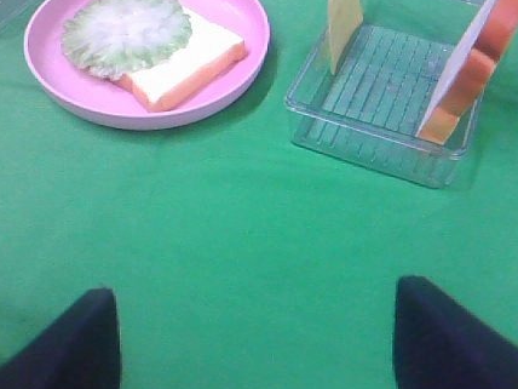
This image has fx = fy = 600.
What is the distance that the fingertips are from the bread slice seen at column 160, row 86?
~37.9 cm.

